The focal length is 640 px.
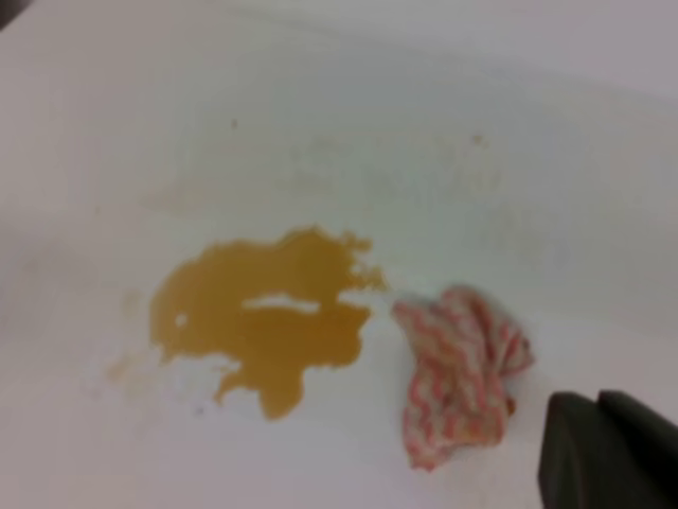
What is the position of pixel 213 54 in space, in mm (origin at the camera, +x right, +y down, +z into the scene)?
(-111, -213, 632)

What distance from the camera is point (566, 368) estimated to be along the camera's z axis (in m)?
0.421

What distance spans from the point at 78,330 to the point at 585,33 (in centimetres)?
46.2

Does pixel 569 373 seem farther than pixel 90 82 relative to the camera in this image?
No

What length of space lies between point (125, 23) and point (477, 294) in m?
0.462

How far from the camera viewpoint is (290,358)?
43.9cm

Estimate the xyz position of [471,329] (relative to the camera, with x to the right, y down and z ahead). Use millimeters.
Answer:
(92, 36, 411)

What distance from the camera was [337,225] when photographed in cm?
49.8

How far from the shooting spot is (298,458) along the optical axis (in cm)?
40.4

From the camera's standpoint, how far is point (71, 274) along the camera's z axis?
0.491m

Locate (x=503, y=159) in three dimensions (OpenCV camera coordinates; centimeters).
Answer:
(14.3, -9.2, 52.5)

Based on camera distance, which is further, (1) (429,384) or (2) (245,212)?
(2) (245,212)

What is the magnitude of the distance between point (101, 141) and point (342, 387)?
31.5 centimetres

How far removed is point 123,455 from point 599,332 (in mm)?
321

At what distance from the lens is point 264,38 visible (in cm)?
64.1

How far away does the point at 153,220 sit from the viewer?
0.513 m

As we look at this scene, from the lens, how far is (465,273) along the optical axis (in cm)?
46.7

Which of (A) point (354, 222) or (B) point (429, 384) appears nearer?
(B) point (429, 384)

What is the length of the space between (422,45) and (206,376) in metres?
0.375

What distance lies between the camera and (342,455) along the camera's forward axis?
402 millimetres

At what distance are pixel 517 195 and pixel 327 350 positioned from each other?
196mm
